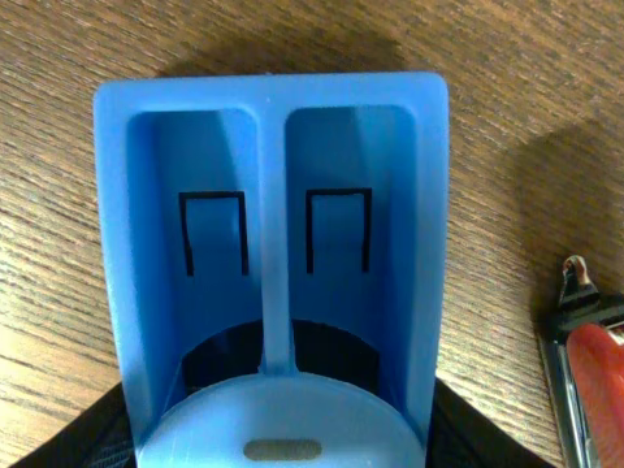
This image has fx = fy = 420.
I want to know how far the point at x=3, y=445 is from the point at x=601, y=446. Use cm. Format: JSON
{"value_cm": 13.2}
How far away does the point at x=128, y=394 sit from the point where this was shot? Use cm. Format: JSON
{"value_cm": 6.5}
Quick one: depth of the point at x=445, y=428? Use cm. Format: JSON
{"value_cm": 7.0}
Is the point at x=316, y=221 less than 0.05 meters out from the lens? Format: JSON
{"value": false}
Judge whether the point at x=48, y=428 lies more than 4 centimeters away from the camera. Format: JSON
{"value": true}
